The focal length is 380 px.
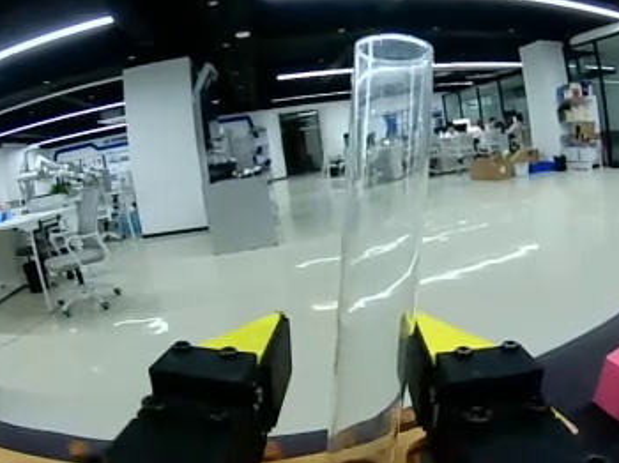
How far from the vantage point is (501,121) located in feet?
18.08

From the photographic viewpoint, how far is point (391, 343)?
0.09m

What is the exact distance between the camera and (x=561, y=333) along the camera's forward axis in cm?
145.3

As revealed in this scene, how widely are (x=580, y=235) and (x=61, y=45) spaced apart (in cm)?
589.4

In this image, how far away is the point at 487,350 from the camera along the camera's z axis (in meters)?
0.08

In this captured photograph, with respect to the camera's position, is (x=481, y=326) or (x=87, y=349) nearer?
(x=481, y=326)

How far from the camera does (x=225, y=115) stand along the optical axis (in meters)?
5.47

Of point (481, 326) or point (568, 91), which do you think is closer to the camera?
point (481, 326)

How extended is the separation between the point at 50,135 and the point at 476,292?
6793 millimetres

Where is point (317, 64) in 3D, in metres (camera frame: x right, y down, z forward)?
(0.079, -2.516, 5.264)

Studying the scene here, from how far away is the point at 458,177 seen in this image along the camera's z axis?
19.055 feet

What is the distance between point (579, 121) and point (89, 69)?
25.708 feet

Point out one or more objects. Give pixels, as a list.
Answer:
- glass test tube [381,214]

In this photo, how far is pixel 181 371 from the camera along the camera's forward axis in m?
0.08

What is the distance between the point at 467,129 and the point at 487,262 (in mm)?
3804

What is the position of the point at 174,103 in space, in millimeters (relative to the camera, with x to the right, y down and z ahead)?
(-1818, -1615, 4486)

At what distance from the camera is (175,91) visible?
4.46 m
